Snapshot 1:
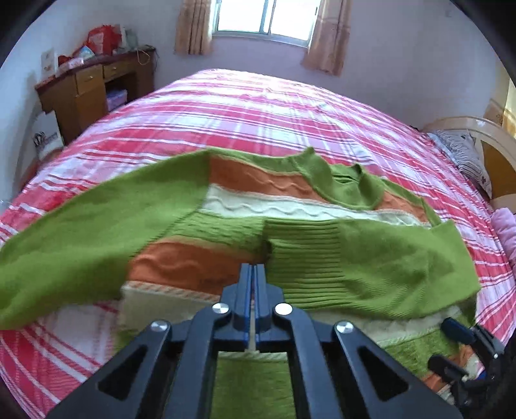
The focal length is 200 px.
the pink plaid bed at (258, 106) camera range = 43 cm
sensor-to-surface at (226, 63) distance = 150 cm
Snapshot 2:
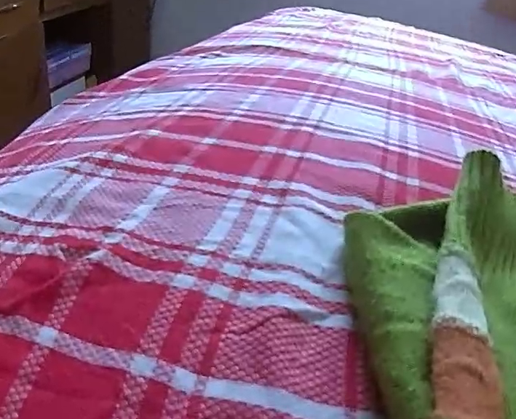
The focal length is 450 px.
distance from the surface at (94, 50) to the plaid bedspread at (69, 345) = 201 cm
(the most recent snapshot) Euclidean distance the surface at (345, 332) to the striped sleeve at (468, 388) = 6 cm
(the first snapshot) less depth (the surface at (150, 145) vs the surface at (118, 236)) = the surface at (118, 236)
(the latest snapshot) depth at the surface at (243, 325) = 15 cm
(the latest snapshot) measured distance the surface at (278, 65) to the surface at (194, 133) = 23 cm
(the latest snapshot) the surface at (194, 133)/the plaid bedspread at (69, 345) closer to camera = the plaid bedspread at (69, 345)
